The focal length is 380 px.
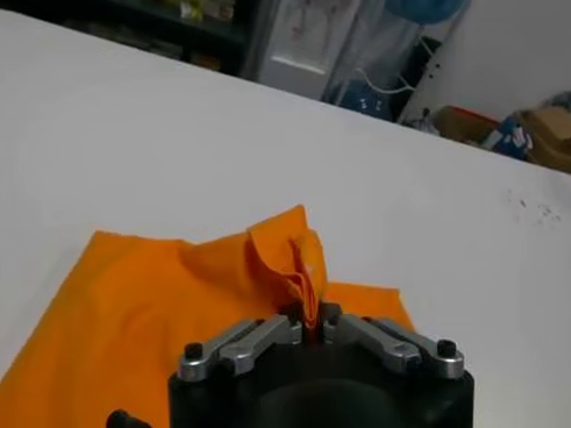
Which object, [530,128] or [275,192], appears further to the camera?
[530,128]

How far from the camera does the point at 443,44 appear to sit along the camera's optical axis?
164.4 cm

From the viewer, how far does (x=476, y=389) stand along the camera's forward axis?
13.85 inches

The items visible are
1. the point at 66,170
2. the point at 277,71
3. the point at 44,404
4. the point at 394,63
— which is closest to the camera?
the point at 44,404

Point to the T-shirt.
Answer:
(298, 262)

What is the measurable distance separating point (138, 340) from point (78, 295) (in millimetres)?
54

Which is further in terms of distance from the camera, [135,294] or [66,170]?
[66,170]

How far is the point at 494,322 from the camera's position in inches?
16.55

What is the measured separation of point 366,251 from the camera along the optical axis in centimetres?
43.5

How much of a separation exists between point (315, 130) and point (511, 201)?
13.86 inches

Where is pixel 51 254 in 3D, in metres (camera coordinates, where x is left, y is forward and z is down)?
(0.192, 0.313, 0.033)

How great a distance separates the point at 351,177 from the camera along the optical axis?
1.742ft

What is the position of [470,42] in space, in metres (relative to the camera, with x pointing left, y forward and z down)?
(-0.958, 1.960, -0.887)

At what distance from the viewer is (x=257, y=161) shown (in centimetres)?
48.9

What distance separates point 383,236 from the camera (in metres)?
0.46

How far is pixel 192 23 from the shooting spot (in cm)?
153.5

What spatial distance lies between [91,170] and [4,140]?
0.289ft

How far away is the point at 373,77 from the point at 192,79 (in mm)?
1684
